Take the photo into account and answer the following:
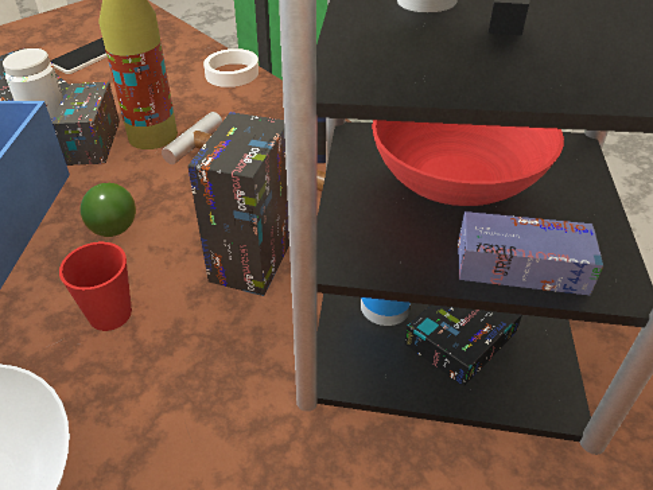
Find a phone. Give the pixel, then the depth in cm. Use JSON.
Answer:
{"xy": [81, 57], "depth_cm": 106.3}

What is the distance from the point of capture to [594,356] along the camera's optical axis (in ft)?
2.007

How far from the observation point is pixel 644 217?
6.787ft

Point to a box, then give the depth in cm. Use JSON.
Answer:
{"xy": [529, 253], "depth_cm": 43.2}

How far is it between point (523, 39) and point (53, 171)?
0.613 meters

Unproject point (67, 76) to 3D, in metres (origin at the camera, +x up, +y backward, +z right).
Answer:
(0.307, -1.027, -0.468)

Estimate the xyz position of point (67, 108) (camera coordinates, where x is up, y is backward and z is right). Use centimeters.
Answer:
(19.5, -80.8, -36.8)

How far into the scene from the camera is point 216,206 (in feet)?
1.911

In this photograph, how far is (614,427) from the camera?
0.509 m

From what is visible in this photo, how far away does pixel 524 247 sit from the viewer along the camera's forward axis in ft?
1.433

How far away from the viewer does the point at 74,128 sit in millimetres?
788

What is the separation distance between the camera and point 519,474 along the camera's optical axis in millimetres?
524

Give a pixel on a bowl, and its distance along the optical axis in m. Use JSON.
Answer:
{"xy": [466, 159], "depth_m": 0.558}

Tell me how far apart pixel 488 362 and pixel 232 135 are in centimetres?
32.8

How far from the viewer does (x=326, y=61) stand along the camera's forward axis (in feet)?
1.252
